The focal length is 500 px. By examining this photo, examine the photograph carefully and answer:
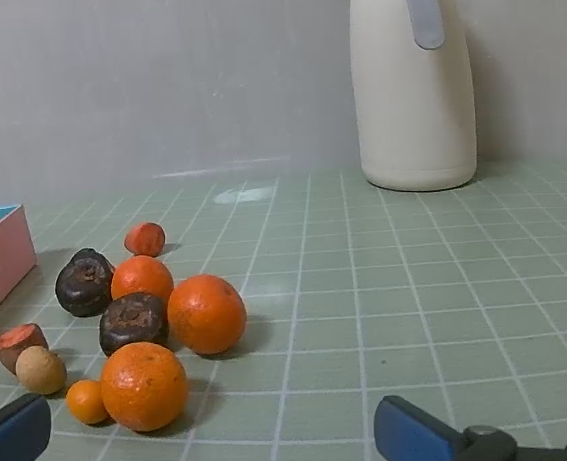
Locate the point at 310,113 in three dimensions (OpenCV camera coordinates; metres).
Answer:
(0.035, -0.145, 0.611)

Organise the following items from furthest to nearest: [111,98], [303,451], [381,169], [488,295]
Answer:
1. [111,98]
2. [381,169]
3. [488,295]
4. [303,451]

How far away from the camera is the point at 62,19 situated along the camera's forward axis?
1.962ft

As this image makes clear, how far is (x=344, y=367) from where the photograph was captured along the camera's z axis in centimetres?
23.7

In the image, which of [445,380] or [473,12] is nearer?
[445,380]

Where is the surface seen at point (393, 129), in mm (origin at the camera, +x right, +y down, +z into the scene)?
(110, -100, 482)

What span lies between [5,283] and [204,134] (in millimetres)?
343

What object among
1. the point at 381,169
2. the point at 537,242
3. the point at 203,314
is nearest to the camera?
the point at 203,314

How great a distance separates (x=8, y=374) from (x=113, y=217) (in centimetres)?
30.6

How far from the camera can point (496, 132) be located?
588 millimetres

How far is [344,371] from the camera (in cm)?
23.3

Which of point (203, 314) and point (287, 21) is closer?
point (203, 314)

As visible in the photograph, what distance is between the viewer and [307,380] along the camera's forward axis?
0.230m

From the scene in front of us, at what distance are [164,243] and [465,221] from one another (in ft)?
0.845

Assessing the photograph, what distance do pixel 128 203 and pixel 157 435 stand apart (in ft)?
1.389

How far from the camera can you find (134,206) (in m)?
0.570

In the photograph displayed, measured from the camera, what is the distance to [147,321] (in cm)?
25.8

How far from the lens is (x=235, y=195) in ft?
1.843

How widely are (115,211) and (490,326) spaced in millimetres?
437

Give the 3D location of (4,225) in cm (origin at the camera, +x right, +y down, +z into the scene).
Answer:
(-22.9, -0.8, 36.8)

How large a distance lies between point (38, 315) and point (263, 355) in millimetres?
179

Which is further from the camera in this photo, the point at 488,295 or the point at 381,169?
the point at 381,169

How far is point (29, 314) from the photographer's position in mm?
328
